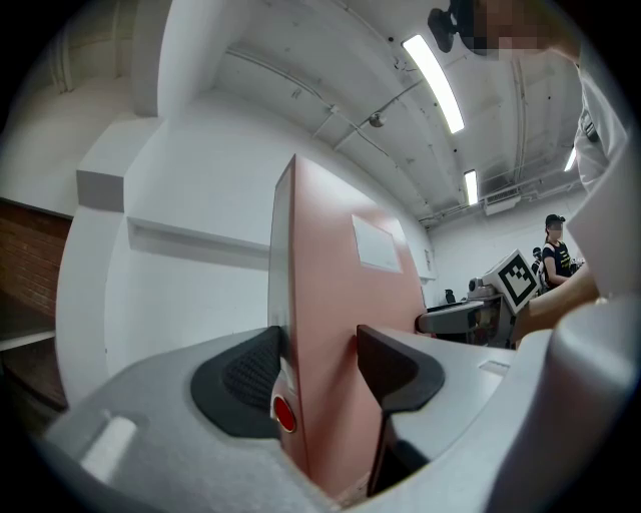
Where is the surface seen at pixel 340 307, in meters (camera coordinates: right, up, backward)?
(0.013, -0.037, -0.102)

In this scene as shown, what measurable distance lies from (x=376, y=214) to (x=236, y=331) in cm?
115.0

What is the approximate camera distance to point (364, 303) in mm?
113

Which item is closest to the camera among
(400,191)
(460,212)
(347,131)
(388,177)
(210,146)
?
(210,146)

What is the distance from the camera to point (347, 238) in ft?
0.409

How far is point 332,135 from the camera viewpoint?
183.7 centimetres

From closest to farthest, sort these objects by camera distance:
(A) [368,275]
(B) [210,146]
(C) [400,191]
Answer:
(A) [368,275] < (B) [210,146] < (C) [400,191]

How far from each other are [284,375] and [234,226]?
105.3cm

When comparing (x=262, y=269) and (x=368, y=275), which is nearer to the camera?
(x=368, y=275)

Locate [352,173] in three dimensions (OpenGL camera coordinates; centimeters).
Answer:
(47.7, 124.7, -214.0)

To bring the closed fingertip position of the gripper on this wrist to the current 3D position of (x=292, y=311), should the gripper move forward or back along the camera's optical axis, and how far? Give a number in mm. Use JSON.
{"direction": "back", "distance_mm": 22}

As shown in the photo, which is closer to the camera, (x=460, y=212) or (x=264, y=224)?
(x=264, y=224)

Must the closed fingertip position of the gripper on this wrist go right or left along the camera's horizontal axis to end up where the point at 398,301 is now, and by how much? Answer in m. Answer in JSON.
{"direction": "right", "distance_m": 0.069}

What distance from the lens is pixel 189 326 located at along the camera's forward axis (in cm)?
73.6

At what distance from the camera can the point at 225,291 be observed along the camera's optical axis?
94.3 cm

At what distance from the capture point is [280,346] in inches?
3.57

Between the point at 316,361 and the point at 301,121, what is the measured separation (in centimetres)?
239.1

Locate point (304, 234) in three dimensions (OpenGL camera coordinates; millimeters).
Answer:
(-11, 14, -107)

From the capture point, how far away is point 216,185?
0.904m

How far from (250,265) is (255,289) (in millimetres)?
188

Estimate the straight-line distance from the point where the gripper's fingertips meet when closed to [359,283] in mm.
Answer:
39

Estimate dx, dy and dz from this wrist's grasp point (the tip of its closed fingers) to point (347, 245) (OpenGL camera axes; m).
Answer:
(0.013, 0.061, -0.012)

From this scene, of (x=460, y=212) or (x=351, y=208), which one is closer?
(x=351, y=208)

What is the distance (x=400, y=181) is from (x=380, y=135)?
107.8 centimetres

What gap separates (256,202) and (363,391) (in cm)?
122.7

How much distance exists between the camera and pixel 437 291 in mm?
3926

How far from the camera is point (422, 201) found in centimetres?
322.1
